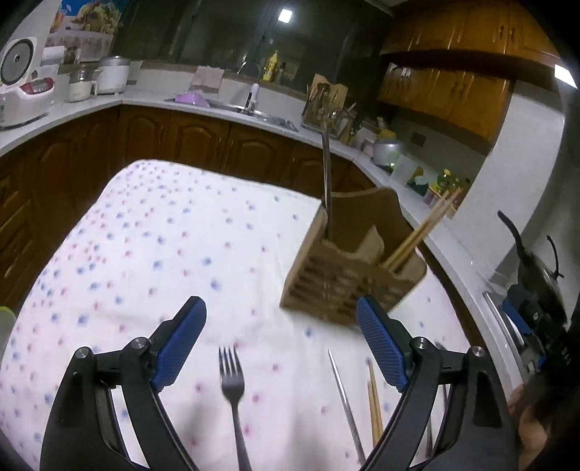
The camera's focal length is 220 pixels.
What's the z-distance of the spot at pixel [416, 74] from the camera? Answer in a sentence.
Seen from the camera, the spot at pixel [416, 74] lies at a depth of 98.3 centimetres.
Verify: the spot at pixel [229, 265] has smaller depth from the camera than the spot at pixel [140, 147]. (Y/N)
Y
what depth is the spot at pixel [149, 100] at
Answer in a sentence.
The distance between the lens and the spot at pixel [149, 100] is 91.3 centimetres.
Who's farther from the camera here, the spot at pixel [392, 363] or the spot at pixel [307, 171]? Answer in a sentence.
Comparing the spot at pixel [392, 363] with the spot at pixel [307, 171], the object at greater depth is the spot at pixel [307, 171].
